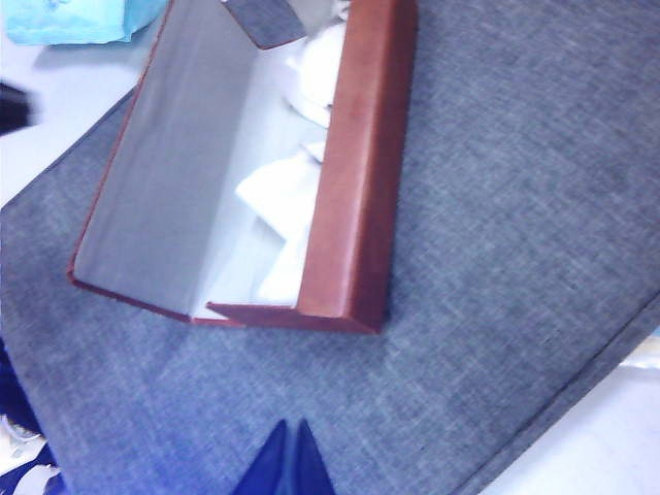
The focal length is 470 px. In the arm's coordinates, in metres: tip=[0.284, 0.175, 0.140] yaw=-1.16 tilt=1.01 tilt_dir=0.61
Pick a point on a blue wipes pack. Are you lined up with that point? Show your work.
Blue wipes pack: pixel (33, 21)
Where the gripper would land if lowered straight down: (388, 445)
Gap right in the image ≈ -0.243 m
Gap up in the image ≈ 0.274 m
Image right, in the arm's axes = (cos(yaw), sin(yaw)) = (cos(-1.16), sin(-1.16)) = (0.399, -0.917)
Image up, in the arm's axes = (-sin(yaw), cos(yaw)) = (0.917, 0.399)
Move = gap right * image right + gap up * image up = -0.243 * (0.399, -0.917) + 0.274 * (0.917, 0.399) = (0.154, 0.332) m
New position = tip + move = (0.284, 0.175) + (0.154, 0.332) = (0.438, 0.507) m
Distance to move = sqrt(0.154^2 + 0.332^2) = 0.366 m
Lined up (within 0.02 m)? 0.366 >= 0.02, so no
